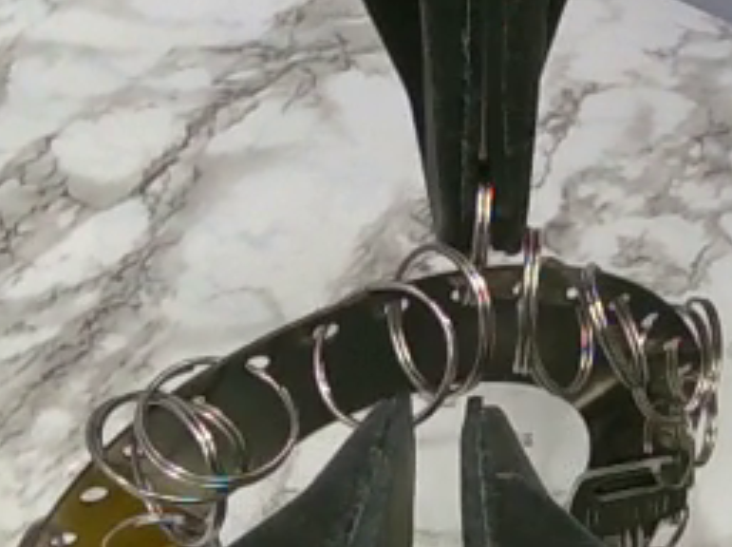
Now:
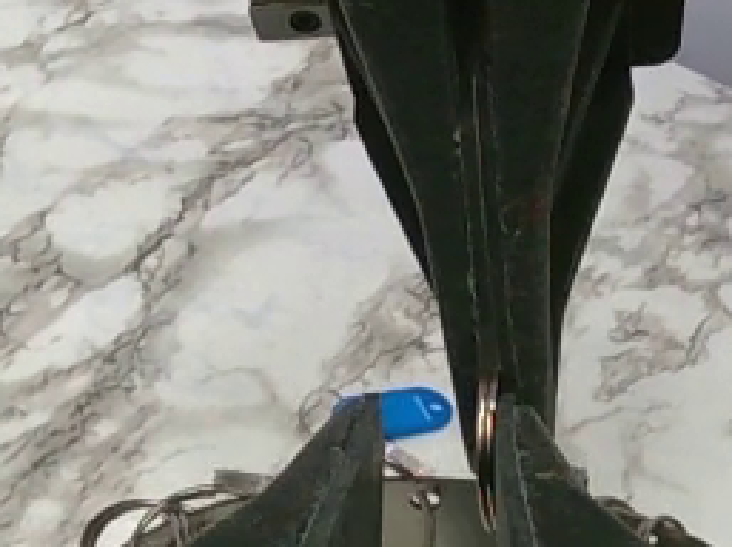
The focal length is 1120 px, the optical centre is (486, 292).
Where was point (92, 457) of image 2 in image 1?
[100, 370]
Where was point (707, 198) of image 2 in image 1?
[710, 130]
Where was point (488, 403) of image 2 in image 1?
moved
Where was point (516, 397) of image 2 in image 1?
moved
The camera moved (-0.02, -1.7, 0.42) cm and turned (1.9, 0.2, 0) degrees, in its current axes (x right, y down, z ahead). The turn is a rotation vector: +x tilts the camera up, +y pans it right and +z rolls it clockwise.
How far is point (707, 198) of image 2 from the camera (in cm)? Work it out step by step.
Match in image 1: (710, 130)
Lens distortion: small
With the camera's turn undone = (710, 130) rotated by (-1.9, -0.2, 0) degrees = (705, 168)
Parallax in y = 168 - 198 = -30 px
Pixels from centre = 168 - 292 = -124 px
Depth = (focal length * move down - pixels from centre * move ahead) / parallax = (1120 * (-1.7) - (-124) * 0.42) / (-30) = (-1904 - (-52.08)) / (-30) = -1851.92 / (-30) = 61.7 cm
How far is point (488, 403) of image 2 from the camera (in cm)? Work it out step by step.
Match in image 1: it moved, so can't triangulate
Depth by eye ≈ 16.1 cm
